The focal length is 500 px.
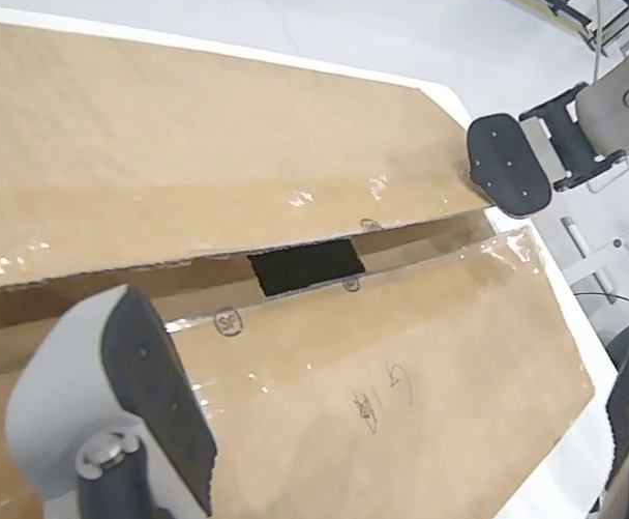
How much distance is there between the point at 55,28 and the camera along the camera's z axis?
197 millimetres

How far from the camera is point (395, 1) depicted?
2457 mm

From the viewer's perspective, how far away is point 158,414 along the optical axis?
97 millimetres

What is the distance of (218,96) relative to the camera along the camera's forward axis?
21.7 cm

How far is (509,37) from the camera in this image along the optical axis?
10.794 feet

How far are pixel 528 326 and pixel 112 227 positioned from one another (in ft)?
0.761

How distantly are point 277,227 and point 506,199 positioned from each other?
0.458 feet

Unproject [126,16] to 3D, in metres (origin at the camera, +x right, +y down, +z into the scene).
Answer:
(-0.487, -0.633, 1.408)

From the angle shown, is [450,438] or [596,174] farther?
[596,174]

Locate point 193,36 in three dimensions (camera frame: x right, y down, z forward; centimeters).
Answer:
(-34.1, -63.4, 151.9)

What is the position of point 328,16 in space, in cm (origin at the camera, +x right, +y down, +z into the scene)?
(5.7, -95.4, 202.2)

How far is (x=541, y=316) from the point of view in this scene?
0.295m

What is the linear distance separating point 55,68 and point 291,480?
0.160m

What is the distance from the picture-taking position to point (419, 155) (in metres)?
0.268

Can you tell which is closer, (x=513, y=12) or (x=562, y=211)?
(x=562, y=211)

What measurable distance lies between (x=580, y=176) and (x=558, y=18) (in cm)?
522.8

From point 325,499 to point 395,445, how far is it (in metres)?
0.039

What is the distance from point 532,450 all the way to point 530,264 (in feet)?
0.447

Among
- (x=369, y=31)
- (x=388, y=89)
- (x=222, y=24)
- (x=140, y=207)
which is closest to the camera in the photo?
(x=140, y=207)

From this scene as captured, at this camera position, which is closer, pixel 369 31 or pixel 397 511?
pixel 397 511

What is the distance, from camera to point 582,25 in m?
4.759

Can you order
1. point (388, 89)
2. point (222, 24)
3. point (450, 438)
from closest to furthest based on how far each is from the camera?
point (450, 438) < point (388, 89) < point (222, 24)

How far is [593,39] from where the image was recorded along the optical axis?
15.571 feet
